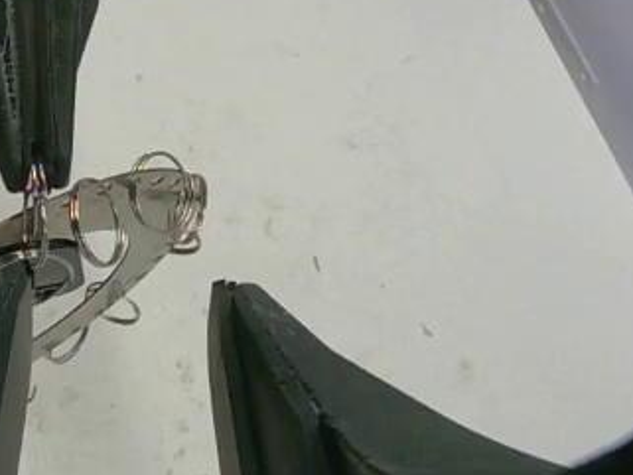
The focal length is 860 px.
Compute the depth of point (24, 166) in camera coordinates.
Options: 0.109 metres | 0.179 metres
0.179 metres
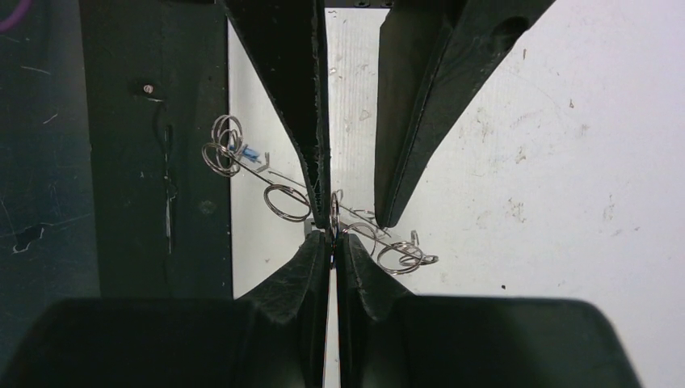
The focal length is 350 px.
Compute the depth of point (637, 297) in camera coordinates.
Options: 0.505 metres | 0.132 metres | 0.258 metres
0.505 metres
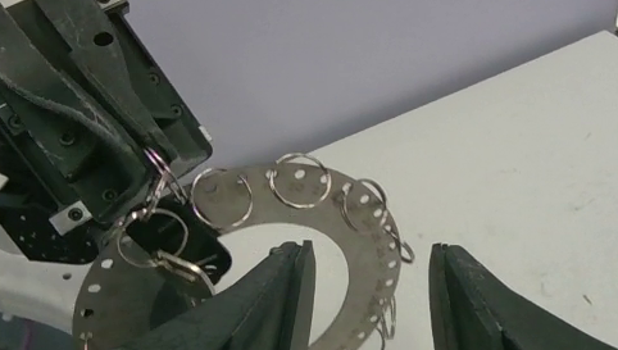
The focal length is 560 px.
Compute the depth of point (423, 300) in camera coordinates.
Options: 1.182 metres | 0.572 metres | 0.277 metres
0.572 metres
